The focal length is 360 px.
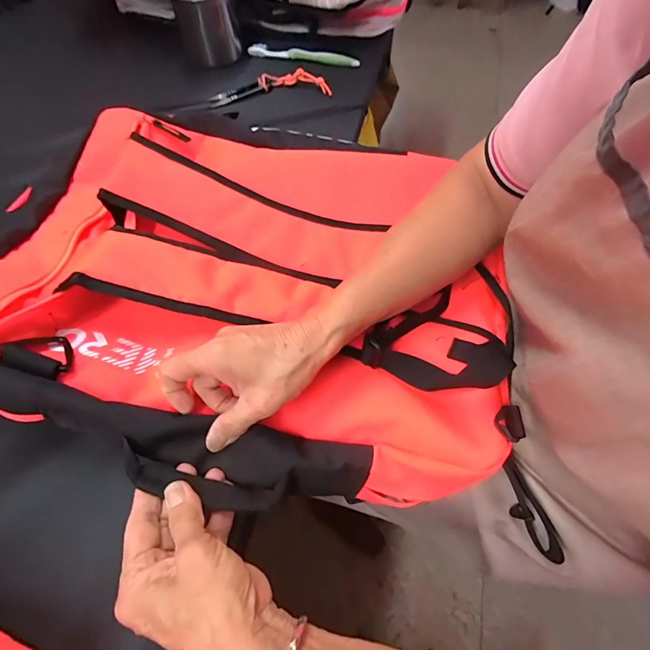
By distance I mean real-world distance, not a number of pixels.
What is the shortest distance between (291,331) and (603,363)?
0.199 m

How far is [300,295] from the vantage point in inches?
14.12

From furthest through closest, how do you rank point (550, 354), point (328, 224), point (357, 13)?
point (357, 13) → point (328, 224) → point (550, 354)

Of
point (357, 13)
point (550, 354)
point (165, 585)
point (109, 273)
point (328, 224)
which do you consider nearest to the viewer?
point (165, 585)

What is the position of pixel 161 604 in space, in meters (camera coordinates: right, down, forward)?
(-0.092, 0.158, 0.205)

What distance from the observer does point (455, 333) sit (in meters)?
0.344

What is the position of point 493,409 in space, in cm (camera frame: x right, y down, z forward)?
(14.1, 7.1, 30.5)

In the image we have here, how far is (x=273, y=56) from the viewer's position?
613 mm

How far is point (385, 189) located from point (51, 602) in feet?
1.744

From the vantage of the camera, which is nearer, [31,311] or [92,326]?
[31,311]

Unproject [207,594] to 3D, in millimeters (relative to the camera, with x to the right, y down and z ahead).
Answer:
(-66, 151, 204)

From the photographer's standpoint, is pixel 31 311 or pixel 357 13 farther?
pixel 357 13

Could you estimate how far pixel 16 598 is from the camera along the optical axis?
0.268m

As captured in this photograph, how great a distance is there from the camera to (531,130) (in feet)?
0.903

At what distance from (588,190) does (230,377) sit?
0.249 metres

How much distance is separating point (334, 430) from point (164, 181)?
302mm

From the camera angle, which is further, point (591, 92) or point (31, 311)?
point (31, 311)

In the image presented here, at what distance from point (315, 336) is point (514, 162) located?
0.687ft

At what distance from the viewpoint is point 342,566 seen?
2.808 ft

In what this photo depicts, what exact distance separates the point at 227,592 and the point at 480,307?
318 mm

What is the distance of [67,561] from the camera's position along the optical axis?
28.1 centimetres

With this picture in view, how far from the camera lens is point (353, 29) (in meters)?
0.630

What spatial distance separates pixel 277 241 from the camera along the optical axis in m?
0.384
